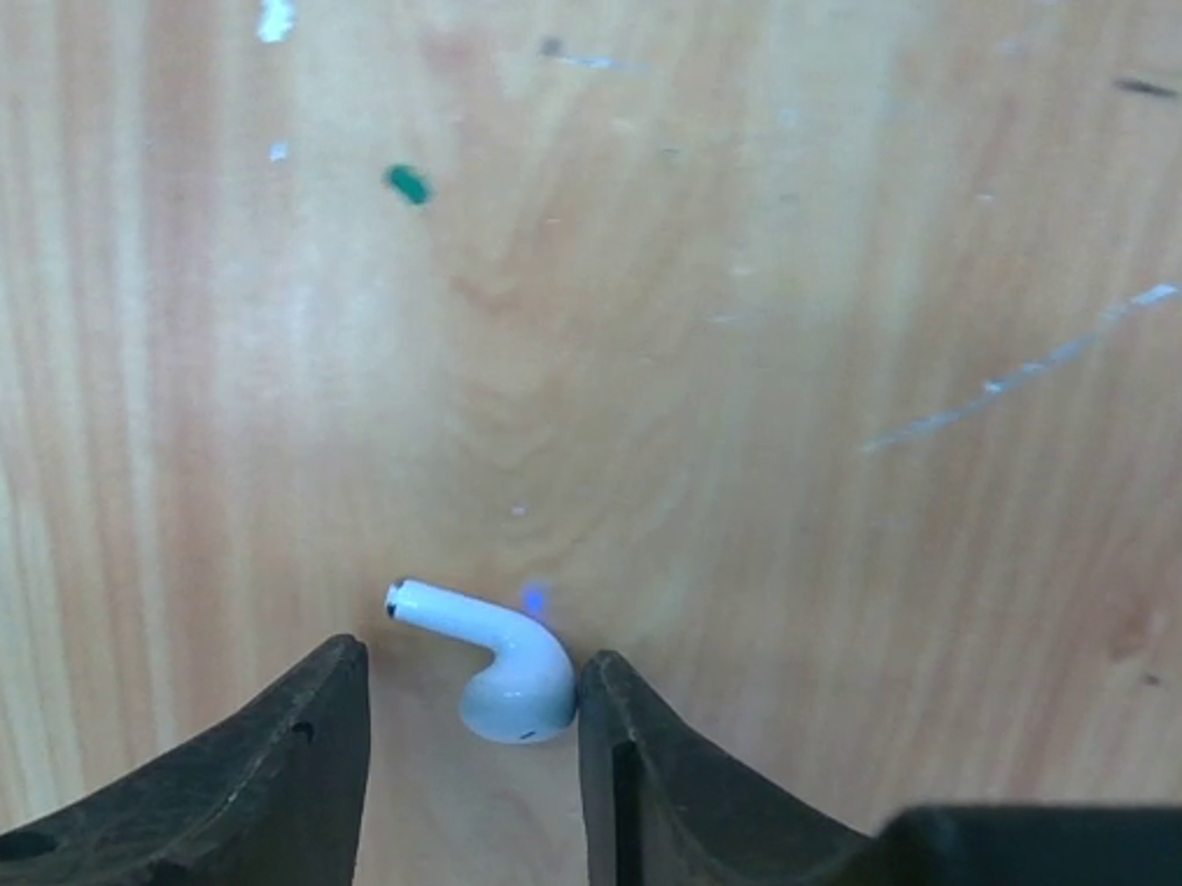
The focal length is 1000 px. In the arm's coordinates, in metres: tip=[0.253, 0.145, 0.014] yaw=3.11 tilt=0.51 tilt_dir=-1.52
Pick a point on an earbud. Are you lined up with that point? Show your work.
Earbud: at (516, 707)
Going straight down, the gripper lands at: (471, 664)
Offset right in the picture ≈ 0.007 m
Offset up in the picture ≈ -0.006 m
Picture right, in the arm's axes = (cos(yaw), sin(yaw)) = (cos(3.11), sin(3.11)) = (-1.000, 0.032)
Picture up, in the arm's axes = (-sin(yaw), cos(yaw)) = (-0.032, -1.000)
Move = offset right · picture right + offset up · picture up = 0.007 · (-1.000, 0.032) + (-0.006) · (-0.032, -1.000) = (-0.007, 0.006) m
New position = tip + move = (0.253, 0.145) + (-0.007, 0.006) = (0.246, 0.151) m
Length of the move = √((-0.007)² + 0.006²) = 0.009 m
Lined up (within 0.02 m)? 0.009 < 0.02, so yes
